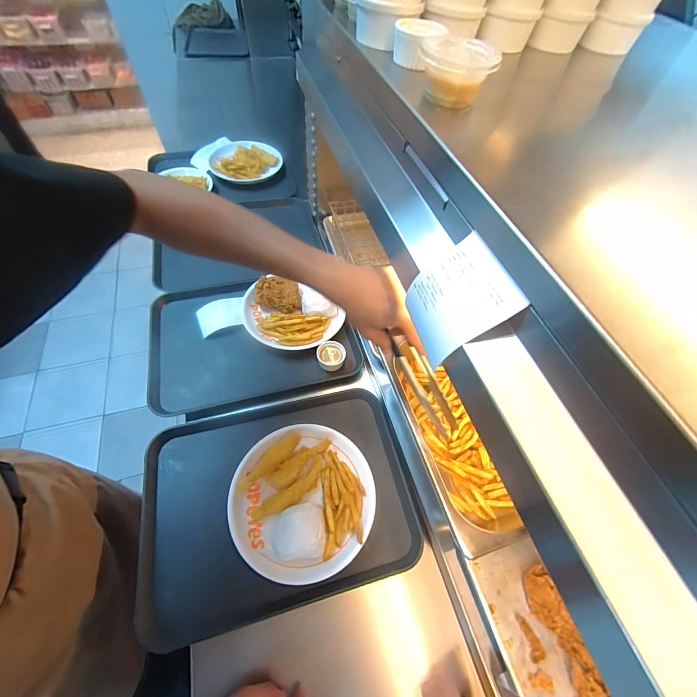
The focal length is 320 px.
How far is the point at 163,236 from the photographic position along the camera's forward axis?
0.362 meters

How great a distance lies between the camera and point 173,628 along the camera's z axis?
1.408ft

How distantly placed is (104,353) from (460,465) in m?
1.667

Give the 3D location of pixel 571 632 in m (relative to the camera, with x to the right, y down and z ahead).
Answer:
(0.277, 0.352, 0.401)

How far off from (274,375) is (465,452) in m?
0.376

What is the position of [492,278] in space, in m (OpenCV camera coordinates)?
(0.108, -0.053, 0.243)

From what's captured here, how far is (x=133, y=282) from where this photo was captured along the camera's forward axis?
68.51 inches

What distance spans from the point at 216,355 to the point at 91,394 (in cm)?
116.0

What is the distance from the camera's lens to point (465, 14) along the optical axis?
1.289 feet

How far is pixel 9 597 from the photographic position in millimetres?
337

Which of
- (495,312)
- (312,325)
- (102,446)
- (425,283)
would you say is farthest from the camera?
(102,446)

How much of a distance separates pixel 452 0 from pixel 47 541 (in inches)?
31.47

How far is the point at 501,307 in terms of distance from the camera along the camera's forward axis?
234mm

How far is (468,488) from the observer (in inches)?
19.98

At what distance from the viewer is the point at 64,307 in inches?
61.51

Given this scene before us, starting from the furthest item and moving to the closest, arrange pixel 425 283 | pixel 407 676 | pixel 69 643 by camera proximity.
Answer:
pixel 407 676
pixel 69 643
pixel 425 283

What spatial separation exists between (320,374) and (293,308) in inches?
6.34

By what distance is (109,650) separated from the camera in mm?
477

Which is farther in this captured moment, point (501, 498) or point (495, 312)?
point (501, 498)

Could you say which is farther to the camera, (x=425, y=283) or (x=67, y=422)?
(x=67, y=422)

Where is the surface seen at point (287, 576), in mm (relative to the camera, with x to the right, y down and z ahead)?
(-85, 320, 452)

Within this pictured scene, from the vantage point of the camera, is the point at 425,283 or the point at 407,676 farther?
the point at 407,676

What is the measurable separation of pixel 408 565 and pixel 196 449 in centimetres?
38.7
